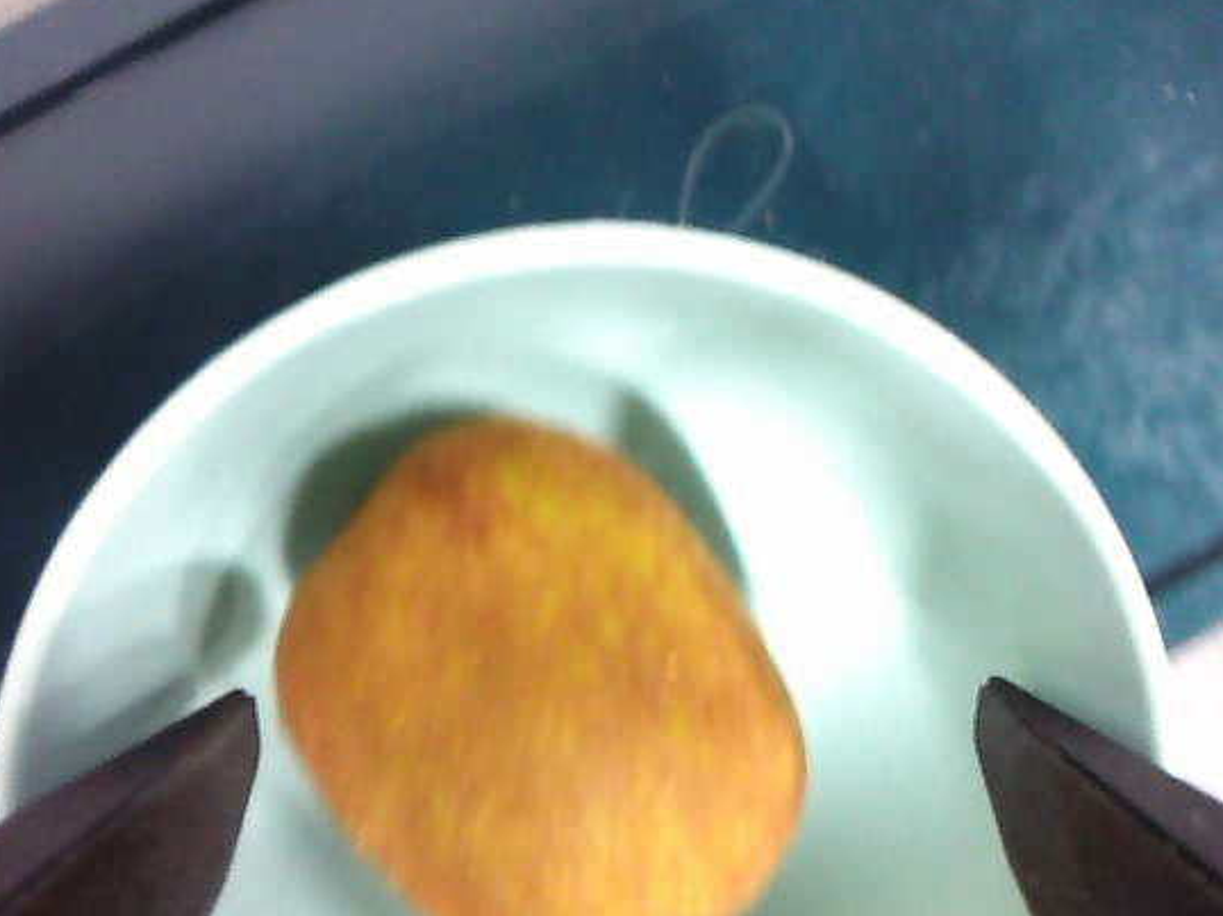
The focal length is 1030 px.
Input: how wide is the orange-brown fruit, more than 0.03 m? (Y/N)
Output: Y
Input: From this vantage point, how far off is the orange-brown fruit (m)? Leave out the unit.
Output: 0.116
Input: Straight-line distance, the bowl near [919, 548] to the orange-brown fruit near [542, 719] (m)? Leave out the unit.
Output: 0.059
